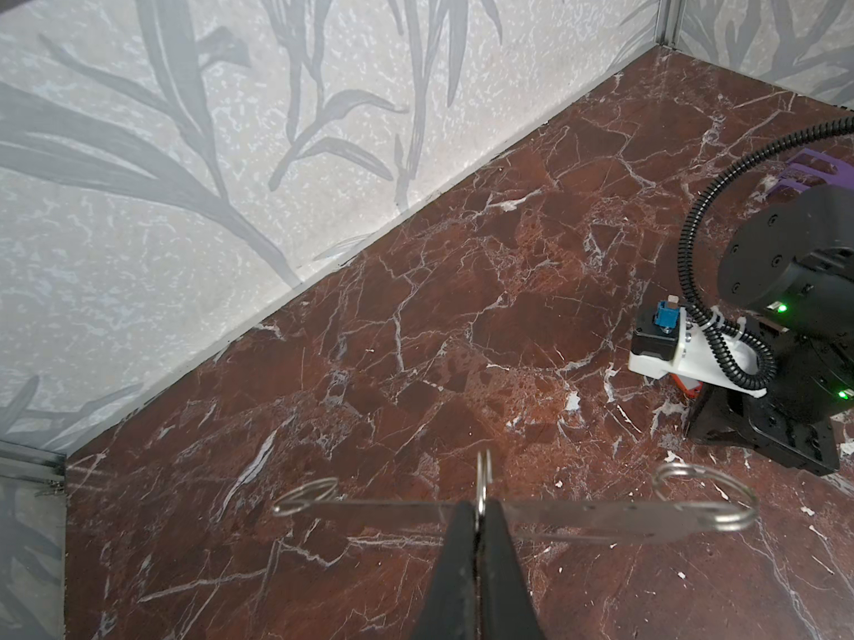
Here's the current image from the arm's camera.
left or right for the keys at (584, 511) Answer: right
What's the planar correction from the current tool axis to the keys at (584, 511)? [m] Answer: right by 0.098 meters; down by 0.223 meters
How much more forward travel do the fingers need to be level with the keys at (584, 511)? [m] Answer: 0.168 meters
